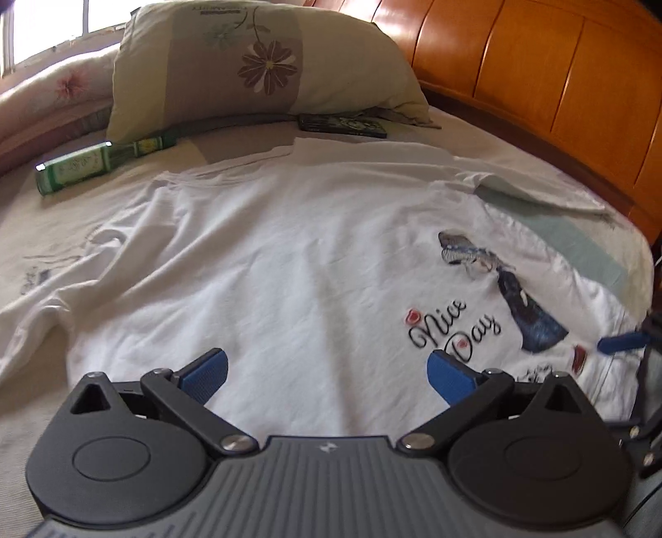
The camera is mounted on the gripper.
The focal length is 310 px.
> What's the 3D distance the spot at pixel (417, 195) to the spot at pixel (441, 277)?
13.2 centimetres
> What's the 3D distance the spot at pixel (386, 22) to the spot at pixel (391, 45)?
52.4 centimetres
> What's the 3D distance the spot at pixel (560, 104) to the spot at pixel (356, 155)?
61.5 centimetres
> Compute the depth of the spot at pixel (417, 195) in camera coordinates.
33.6 centimetres
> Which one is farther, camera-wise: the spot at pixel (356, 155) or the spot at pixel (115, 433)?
The spot at pixel (356, 155)
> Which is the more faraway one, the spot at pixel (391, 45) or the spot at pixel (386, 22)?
The spot at pixel (386, 22)
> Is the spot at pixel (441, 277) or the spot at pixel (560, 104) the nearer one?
The spot at pixel (441, 277)
